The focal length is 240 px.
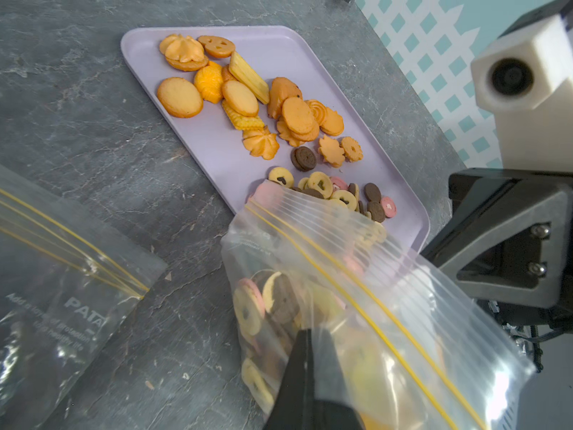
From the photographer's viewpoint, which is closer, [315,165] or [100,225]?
[100,225]

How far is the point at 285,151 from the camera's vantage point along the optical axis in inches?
11.69

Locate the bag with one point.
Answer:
[373,282]

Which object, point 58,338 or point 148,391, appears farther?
point 148,391

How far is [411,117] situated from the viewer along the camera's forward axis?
1.652 ft

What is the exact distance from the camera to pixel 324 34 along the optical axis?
0.455m

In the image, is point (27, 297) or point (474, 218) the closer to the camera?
point (474, 218)

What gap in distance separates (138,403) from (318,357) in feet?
0.512

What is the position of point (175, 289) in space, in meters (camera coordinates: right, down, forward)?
(-0.085, 0.054, 0.199)

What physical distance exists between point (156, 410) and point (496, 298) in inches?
8.52

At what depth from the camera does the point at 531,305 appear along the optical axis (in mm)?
117

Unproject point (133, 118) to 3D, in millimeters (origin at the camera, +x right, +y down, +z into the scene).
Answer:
(-137, -82, 232)

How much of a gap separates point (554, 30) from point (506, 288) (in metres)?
0.114

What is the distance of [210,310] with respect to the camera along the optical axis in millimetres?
203

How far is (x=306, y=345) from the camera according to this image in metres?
0.082

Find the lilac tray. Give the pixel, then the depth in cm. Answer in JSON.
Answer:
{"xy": [280, 48], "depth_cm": 36.6}

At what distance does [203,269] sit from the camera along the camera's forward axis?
212 mm

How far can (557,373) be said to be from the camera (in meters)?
0.403

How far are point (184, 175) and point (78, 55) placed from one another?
13.3 cm
